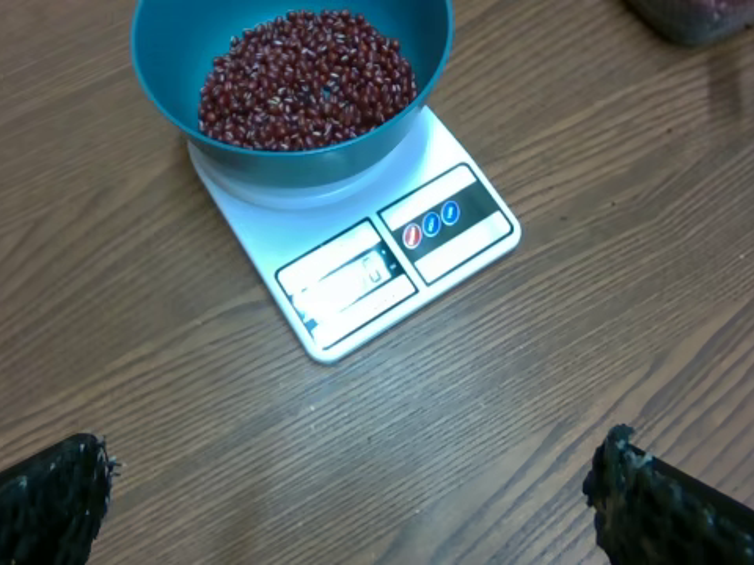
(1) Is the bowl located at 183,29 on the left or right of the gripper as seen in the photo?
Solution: left
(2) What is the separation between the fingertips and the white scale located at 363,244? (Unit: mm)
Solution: approximately 221 mm
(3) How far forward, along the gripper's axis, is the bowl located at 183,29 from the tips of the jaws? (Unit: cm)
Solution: approximately 25.9 cm
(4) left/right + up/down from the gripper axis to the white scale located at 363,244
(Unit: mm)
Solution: 3 mm right, then 41 mm down
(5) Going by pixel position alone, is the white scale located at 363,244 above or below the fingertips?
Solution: above
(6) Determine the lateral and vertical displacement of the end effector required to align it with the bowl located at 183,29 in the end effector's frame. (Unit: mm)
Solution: 102 mm left, then 76 mm up
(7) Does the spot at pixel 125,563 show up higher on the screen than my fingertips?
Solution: no
